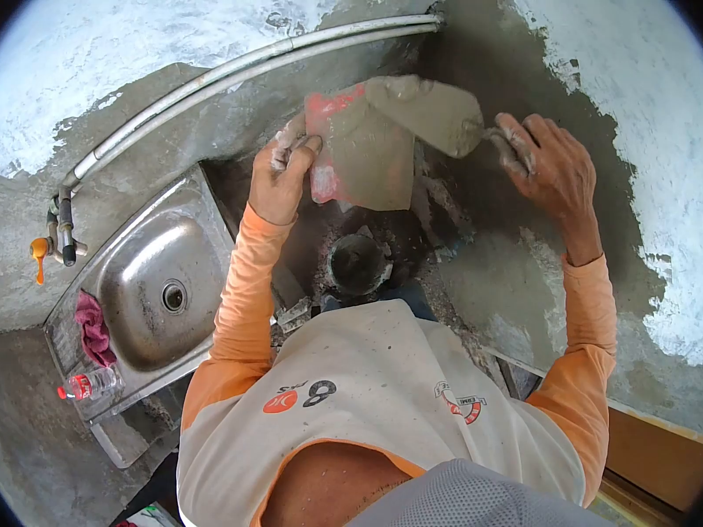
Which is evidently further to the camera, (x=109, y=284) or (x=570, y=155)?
(x=109, y=284)

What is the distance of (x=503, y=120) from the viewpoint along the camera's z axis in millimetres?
236

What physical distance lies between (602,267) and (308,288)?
53.02 inches

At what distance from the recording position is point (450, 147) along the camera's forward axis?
0.285m

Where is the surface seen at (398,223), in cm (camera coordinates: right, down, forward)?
(25.6, -22.2, 146.8)

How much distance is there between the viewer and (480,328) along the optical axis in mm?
1210

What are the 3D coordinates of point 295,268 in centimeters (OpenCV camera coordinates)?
(-29.4, 2.8, 141.0)

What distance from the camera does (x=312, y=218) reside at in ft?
4.556

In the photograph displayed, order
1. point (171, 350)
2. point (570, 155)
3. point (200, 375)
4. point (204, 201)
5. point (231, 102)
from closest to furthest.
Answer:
1. point (570, 155)
2. point (200, 375)
3. point (231, 102)
4. point (204, 201)
5. point (171, 350)

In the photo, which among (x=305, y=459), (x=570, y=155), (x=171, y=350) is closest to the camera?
(x=305, y=459)

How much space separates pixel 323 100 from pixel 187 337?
0.729 m

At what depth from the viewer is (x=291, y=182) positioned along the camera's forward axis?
276 millimetres

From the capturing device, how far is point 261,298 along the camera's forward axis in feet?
1.166

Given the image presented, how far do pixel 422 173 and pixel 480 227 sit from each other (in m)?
0.376

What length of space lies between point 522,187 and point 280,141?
0.925 feet

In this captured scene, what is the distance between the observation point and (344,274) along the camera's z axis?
1374mm

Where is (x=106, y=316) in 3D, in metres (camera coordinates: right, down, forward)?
(-0.746, 0.157, 0.559)

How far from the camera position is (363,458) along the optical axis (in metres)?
0.176

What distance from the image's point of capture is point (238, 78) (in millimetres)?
374

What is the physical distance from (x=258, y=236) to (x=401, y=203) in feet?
0.622

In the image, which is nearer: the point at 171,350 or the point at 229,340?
the point at 229,340

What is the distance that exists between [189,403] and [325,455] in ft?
0.660

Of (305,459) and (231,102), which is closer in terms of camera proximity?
(305,459)
